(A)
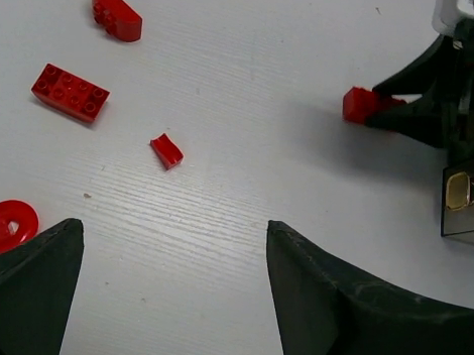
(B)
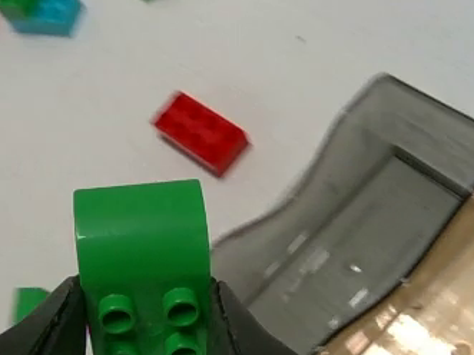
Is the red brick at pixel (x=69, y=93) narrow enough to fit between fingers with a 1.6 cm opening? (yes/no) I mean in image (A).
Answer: no
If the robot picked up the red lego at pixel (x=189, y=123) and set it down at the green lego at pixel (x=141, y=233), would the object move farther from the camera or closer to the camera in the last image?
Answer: closer
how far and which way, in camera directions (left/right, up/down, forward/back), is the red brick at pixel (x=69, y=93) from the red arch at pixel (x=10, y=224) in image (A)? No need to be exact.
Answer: right 4 cm / up 12 cm / forward 3 cm
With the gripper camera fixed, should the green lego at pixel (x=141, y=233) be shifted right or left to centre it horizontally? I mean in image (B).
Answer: right
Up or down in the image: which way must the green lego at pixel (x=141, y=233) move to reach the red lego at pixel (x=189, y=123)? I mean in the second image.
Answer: up
